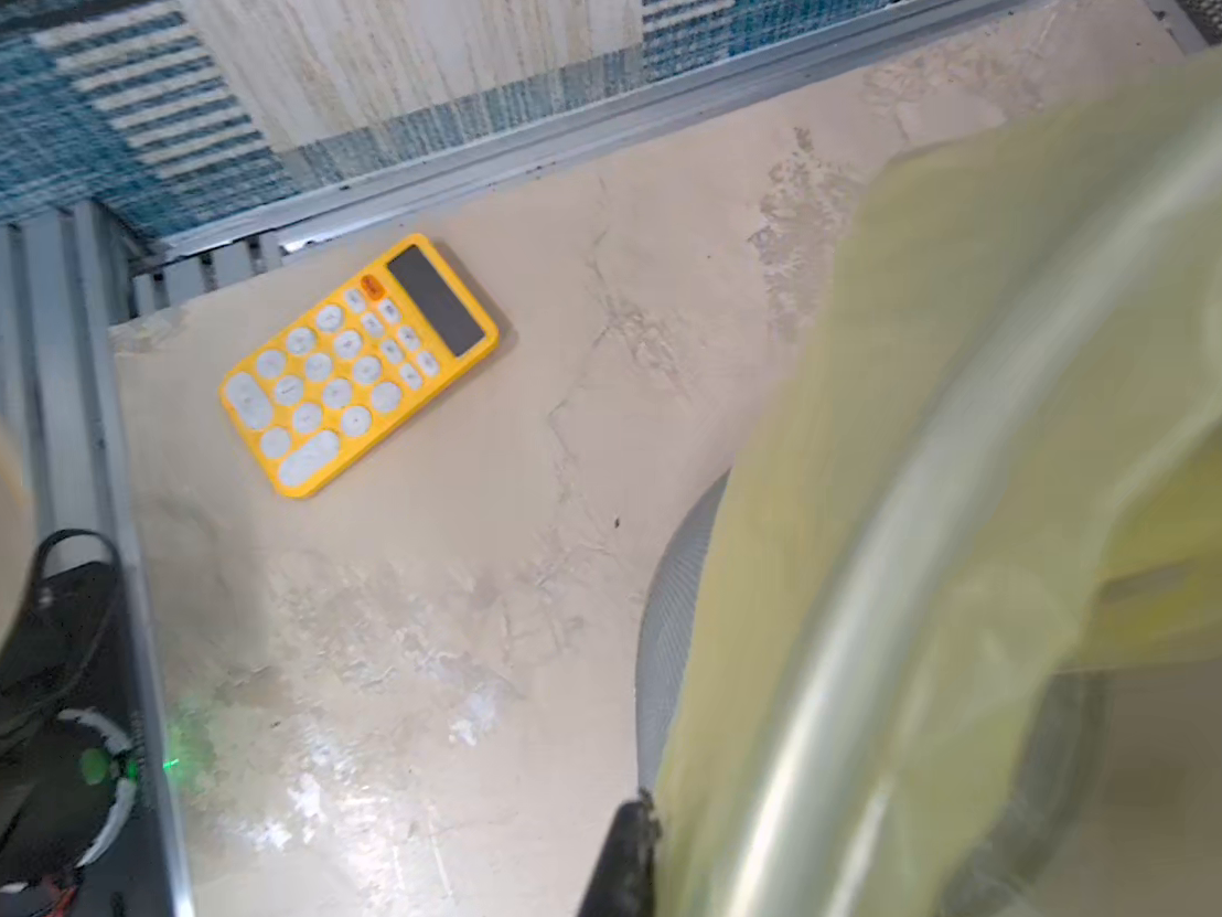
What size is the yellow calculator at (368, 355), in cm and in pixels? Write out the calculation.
Physical span ≈ 14.1 cm
Edges: (249, 449), (461, 282)
Span in the image = √((461 - 249)² + (449 - 282)²) = 270 px
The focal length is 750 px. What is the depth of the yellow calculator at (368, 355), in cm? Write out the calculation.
Distance = focal length × physical span / span in the image = 750 × 14.1 / 270 = 39.2 cm
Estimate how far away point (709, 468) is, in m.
0.407
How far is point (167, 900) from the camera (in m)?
0.335
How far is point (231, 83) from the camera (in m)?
0.434
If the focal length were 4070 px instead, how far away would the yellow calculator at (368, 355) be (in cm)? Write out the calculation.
Distance = focal length × physical span / span in the image = 4070 × 14.1 / 270 = 212.5 cm
